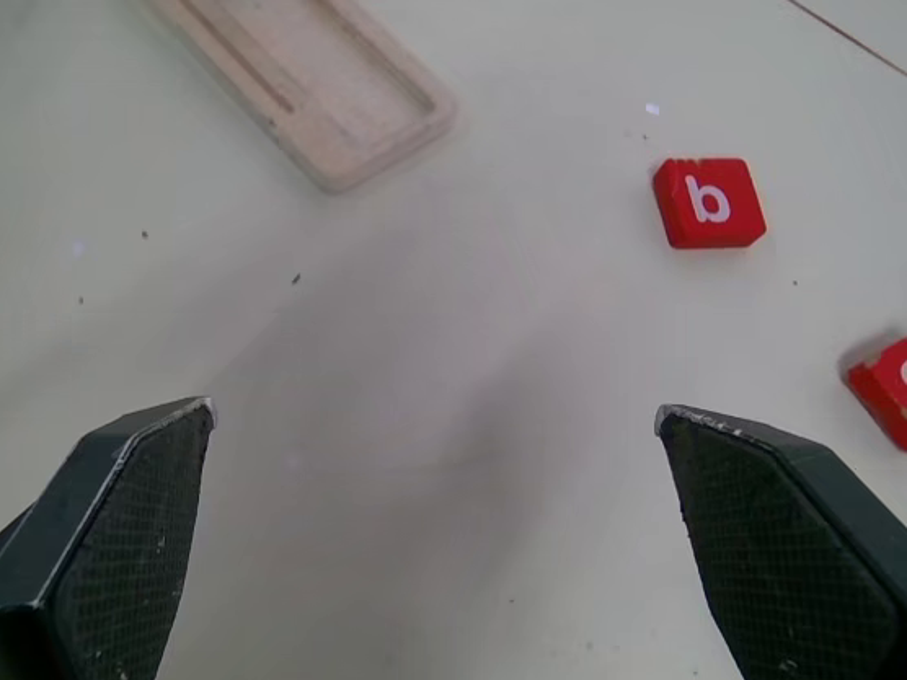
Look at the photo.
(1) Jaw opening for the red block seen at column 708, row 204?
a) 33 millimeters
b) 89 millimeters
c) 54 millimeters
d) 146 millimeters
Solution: a)
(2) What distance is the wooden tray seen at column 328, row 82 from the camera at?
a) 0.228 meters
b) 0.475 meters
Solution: a)
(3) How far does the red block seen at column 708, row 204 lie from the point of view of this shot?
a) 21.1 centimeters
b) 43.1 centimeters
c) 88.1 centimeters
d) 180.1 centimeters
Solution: a)
